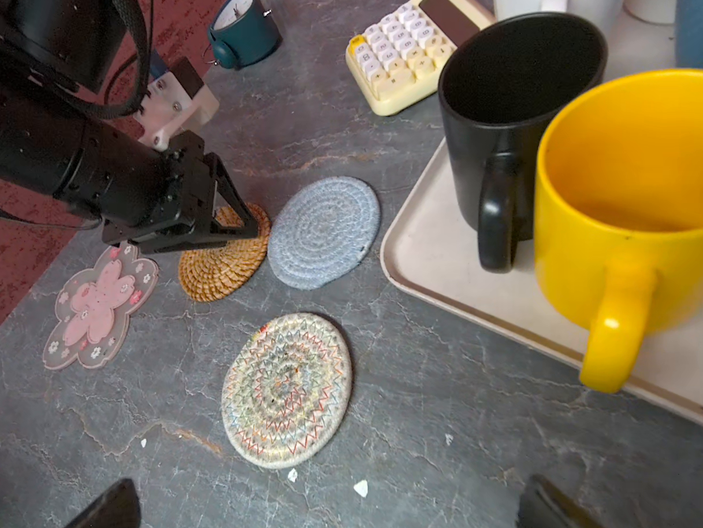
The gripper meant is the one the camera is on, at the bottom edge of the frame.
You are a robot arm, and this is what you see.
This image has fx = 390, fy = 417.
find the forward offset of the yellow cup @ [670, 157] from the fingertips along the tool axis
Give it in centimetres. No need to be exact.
About 12 centimetres
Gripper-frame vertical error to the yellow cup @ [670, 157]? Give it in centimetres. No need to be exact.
5 centimetres up
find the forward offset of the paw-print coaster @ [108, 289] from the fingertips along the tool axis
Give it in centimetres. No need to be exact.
About 33 centimetres
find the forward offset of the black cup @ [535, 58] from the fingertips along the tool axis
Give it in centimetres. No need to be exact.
About 20 centimetres
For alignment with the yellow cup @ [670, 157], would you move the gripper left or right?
Right
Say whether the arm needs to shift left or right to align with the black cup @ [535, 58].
Right
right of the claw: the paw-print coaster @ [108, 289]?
No
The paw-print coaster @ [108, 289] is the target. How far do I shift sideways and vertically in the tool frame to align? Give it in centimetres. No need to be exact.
24 centimetres left / 12 centimetres down
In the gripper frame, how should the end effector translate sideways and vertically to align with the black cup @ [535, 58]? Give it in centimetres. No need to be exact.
13 centimetres right / 9 centimetres up
